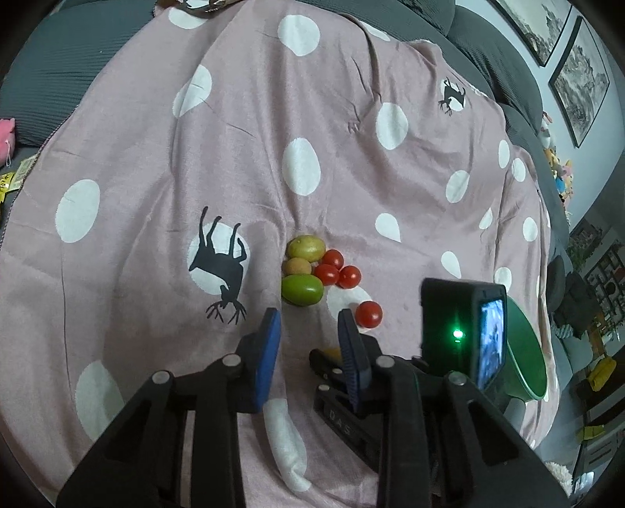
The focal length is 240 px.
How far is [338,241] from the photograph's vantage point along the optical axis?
0.32 meters

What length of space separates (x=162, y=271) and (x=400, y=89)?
38.7 cm

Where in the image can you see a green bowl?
(524, 352)

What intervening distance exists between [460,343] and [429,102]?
381 mm

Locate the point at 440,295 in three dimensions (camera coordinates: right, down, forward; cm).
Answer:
(5.8, 1.8, 9.7)

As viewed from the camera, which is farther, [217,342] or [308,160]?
[308,160]

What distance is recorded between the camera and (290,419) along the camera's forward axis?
0.469ft

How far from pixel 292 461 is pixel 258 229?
214mm

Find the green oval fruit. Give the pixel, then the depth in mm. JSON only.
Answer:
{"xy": [303, 289], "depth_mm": 234}

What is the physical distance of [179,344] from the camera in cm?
16.2

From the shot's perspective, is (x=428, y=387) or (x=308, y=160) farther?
(x=308, y=160)

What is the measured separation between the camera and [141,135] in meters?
0.19

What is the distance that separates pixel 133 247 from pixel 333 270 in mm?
211

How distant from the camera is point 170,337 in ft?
0.53

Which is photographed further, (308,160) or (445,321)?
(308,160)

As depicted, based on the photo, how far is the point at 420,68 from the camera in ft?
0.91

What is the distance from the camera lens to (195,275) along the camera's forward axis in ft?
0.65

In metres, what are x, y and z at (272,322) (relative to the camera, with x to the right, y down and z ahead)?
(-0.019, 0.031, 0.109)

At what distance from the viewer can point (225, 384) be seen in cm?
6.6
